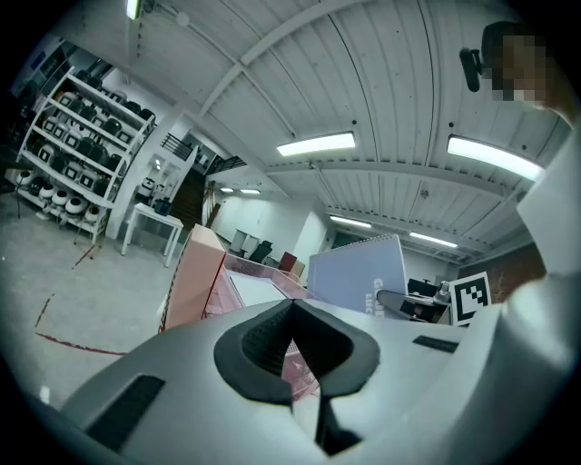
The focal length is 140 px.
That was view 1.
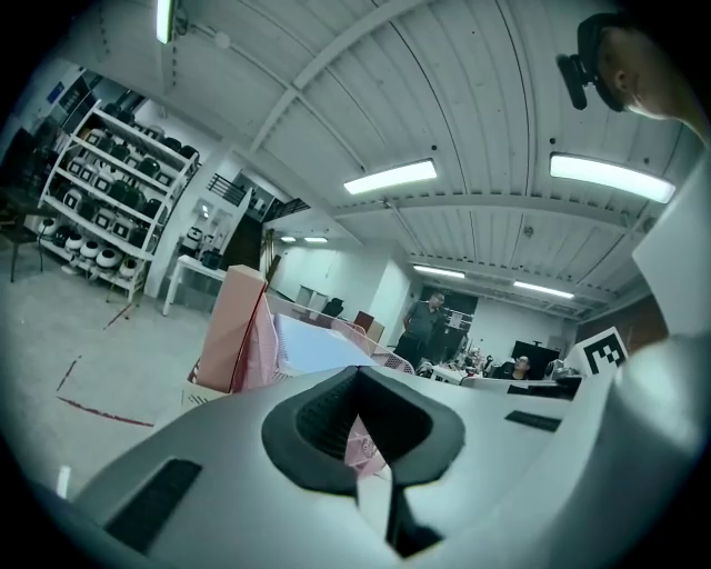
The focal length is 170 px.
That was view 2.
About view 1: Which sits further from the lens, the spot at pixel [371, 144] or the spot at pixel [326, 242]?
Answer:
the spot at pixel [326, 242]
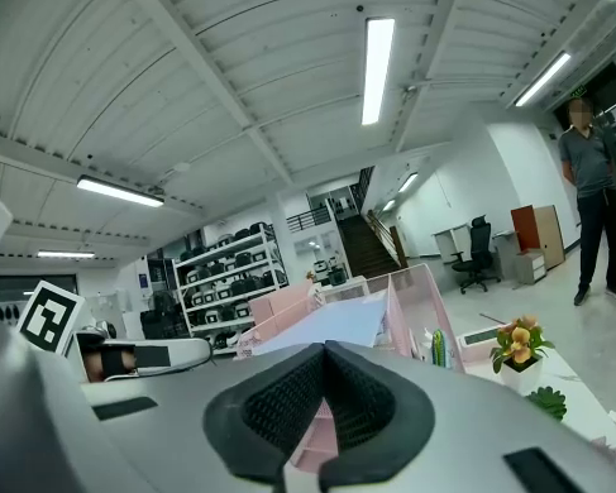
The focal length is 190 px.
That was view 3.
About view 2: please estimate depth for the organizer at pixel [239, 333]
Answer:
0.23 meters
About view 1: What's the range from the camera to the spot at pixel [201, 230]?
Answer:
0.30 meters
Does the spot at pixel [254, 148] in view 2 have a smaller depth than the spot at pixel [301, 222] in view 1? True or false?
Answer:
true
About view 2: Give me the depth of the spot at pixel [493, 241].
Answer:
2.35 meters
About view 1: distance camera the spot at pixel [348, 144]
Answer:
1.38 meters
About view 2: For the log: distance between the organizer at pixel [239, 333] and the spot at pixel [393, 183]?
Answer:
1.97 meters
